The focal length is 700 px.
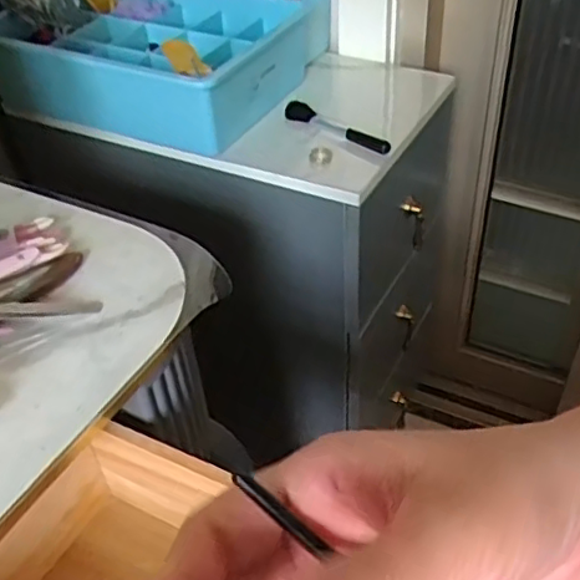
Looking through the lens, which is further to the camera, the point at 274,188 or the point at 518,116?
the point at 518,116

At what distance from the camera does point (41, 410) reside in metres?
0.369

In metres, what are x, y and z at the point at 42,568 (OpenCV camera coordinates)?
(-0.147, 0.166, 0.419)

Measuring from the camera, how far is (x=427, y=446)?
19.5 cm

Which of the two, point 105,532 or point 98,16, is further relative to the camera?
point 98,16

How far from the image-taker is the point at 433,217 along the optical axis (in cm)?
103.0

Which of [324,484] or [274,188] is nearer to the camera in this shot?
[324,484]

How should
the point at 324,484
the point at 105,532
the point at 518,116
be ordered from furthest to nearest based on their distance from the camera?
the point at 518,116, the point at 105,532, the point at 324,484

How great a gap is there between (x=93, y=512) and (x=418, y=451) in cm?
32.5

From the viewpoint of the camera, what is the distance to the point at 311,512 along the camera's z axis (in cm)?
19.2

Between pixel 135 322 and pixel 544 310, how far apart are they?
799mm

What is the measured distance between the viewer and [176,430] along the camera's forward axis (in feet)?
1.472

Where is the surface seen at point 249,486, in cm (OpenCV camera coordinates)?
(-1.1, 5.2, 18.5)

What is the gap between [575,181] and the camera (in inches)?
55.02

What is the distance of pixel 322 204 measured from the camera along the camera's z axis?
24.80 inches

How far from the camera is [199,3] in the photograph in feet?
2.694

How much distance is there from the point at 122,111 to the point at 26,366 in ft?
1.161

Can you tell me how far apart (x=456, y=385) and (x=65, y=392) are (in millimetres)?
920

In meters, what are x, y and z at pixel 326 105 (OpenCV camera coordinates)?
(0.045, -0.221, 0.847)

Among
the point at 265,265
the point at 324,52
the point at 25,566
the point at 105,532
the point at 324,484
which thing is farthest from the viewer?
the point at 324,52

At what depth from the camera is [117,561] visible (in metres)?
0.429

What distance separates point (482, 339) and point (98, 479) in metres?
0.861

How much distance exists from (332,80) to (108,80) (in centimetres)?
29.2
